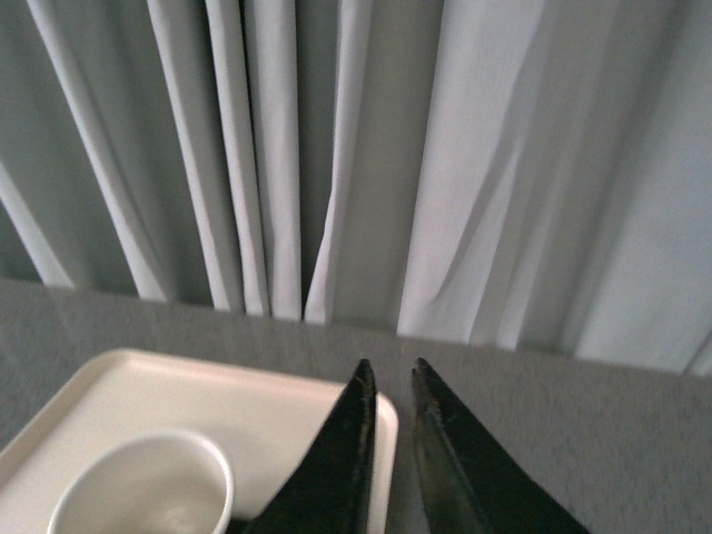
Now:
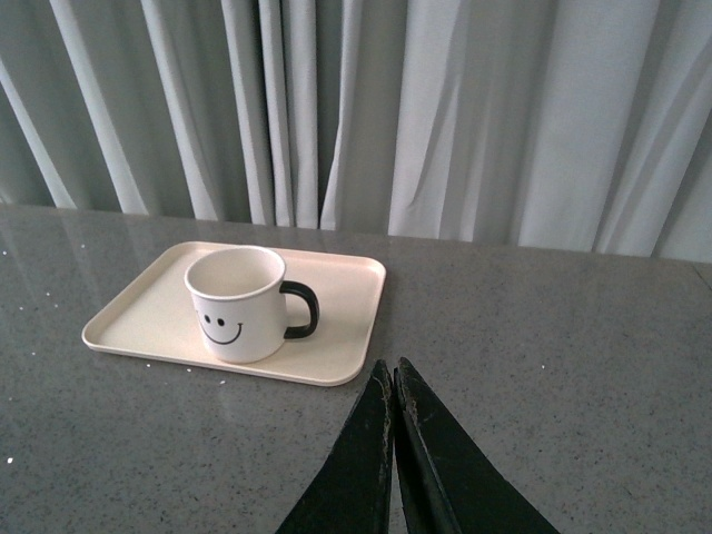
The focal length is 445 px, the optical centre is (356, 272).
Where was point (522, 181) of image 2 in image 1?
[593, 276]
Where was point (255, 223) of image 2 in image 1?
[217, 307]
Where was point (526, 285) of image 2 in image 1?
[604, 438]
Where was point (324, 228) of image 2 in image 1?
[310, 319]
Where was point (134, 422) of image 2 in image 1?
out of view
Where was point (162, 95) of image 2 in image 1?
[80, 137]
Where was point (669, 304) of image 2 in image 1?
out of view
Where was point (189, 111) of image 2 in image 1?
[116, 164]
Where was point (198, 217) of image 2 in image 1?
[142, 294]
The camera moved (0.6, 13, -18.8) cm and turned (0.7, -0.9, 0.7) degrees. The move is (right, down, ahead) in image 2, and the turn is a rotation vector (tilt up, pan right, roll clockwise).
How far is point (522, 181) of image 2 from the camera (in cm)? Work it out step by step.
In image 1: (593, 276)
Lens distortion: small
Without the rotation = (593, 276) rotated by (-0.7, 0.9, -0.7) degrees = (602, 279)
Shift in y = 279 - 181 = 98 px
Pixels from centre = 279 - 272 = 7 px
Depth = (focal length * move down - pixels from centre * move ahead) / shift = (445 * 13 - 7 * (-18.8)) / 98 = (5785 - (-131.6)) / 98 = 5916.6 / 98 = 60.4 cm
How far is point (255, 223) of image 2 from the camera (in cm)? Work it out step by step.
In image 1: (217, 307)
Lens distortion: small
Without the rotation = (217, 307) rotated by (-0.7, 0.9, -0.7) degrees = (225, 314)
Shift in y = 314 - 223 = 91 px
Pixels from centre = 314 - 272 = 42 px
Depth = (focal length * move down - pixels from centre * move ahead) / shift = (445 * 13 - 42 * (-18.8)) / 91 = (5785 - (-789.6)) / 91 = 6574.6 / 91 = 72.2 cm
